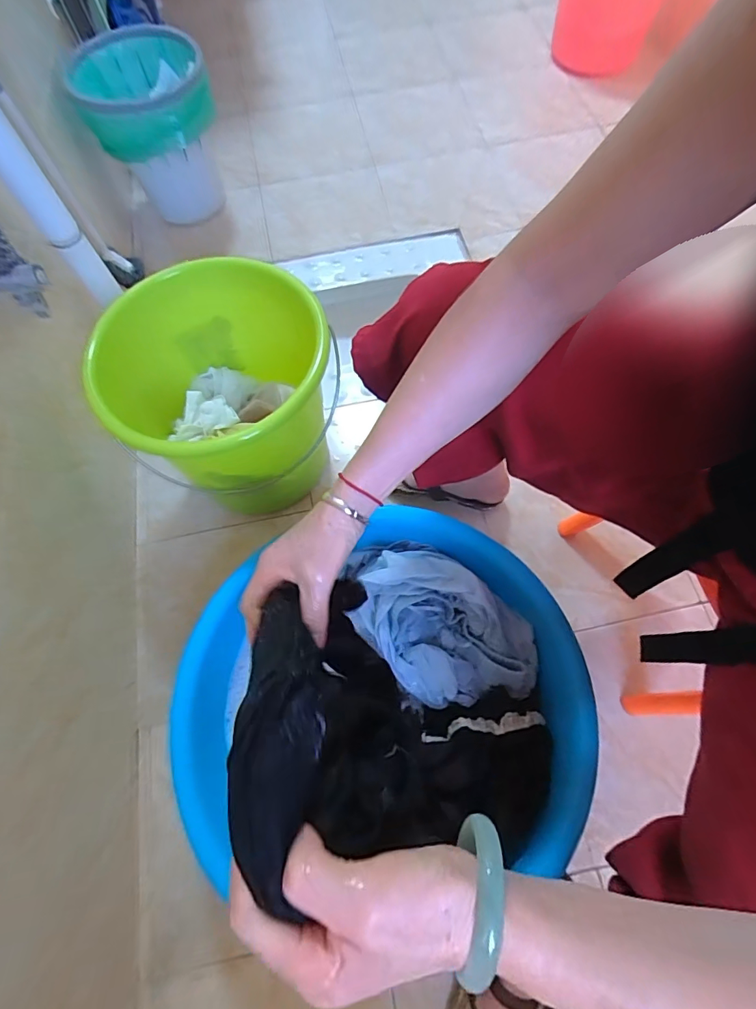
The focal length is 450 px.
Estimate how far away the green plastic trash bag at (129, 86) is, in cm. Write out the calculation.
Edge pixels: (77, 114), (206, 68)
Physical size ≈ 27.6 cm
Size in the image = sqrt((206 - 77)^2 + (114 - 68)^2) = 137 px
Distance from the camera = focal length * physical size / size in the image = 450 * 27.6 / 137 = 90.7 cm
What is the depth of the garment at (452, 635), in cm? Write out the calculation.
Edge pixels: (356, 552), (518, 698)
Physical size ≈ 28.8 cm
Size in the image = sqrt((518 - 356)^2 + (698 - 552)^2) = 218 px
Distance from the camera = focal length * physical size / size in the image = 450 * 28.8 / 218 = 59.4 cm
